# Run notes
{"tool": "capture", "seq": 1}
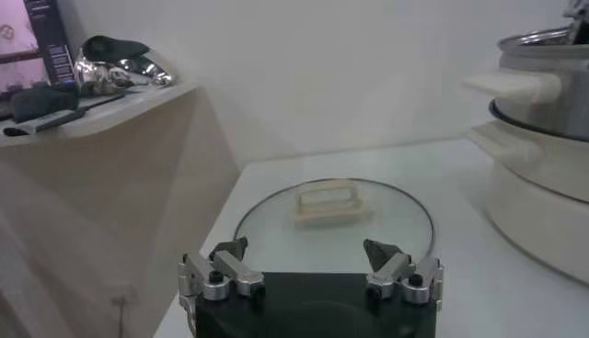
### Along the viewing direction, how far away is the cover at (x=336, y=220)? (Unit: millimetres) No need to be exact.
Looks like 448 mm.

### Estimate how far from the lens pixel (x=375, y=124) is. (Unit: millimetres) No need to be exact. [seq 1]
I'd estimate 667 mm.

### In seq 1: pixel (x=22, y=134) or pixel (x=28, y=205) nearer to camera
Pixel (x=22, y=134) is nearer the lens.

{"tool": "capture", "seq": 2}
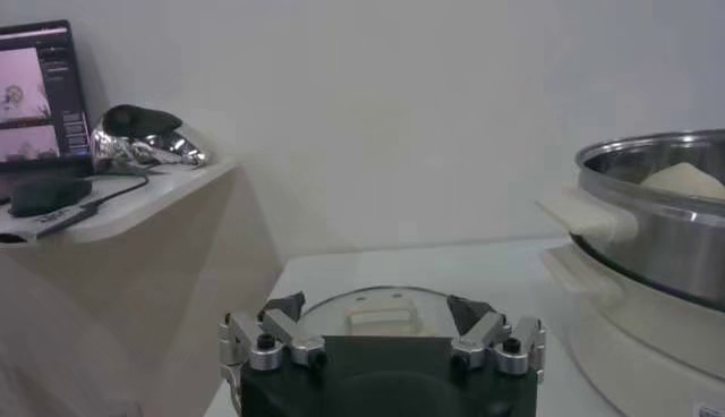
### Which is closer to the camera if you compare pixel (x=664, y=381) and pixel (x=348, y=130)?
It looks like pixel (x=664, y=381) is nearer.

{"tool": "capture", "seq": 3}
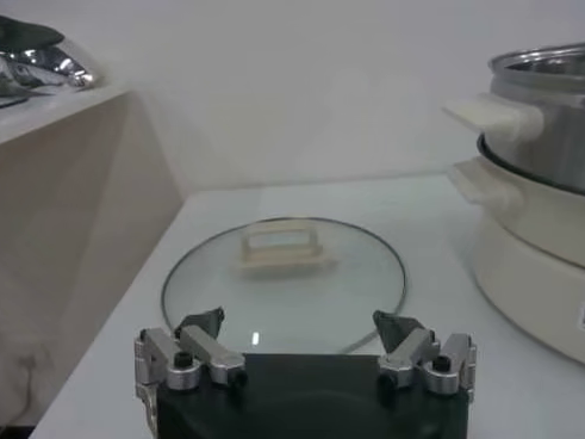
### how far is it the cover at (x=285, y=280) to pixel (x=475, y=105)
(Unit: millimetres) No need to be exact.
Close to 264 mm.

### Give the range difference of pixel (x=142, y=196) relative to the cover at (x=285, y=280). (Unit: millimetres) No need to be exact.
Roughly 294 mm farther from the camera.

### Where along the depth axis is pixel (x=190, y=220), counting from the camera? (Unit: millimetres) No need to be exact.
The depth is 621 mm.

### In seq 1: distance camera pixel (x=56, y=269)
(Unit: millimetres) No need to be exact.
Maybe 940 mm.

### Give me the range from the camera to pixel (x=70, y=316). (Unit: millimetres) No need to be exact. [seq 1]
Maybe 1031 mm.

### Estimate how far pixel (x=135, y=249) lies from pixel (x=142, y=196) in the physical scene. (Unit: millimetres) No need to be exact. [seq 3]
126 mm

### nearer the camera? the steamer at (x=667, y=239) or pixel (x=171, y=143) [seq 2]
Looks like the steamer at (x=667, y=239).

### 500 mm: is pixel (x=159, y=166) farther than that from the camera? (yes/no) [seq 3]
Yes

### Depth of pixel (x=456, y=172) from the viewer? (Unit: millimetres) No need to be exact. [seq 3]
Depth: 367 mm.

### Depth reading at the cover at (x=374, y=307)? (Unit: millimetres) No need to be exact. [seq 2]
I'd estimate 428 mm.

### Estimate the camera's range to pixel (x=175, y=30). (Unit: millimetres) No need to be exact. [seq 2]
About 618 mm.

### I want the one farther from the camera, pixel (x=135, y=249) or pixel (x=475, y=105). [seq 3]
That's pixel (x=135, y=249).

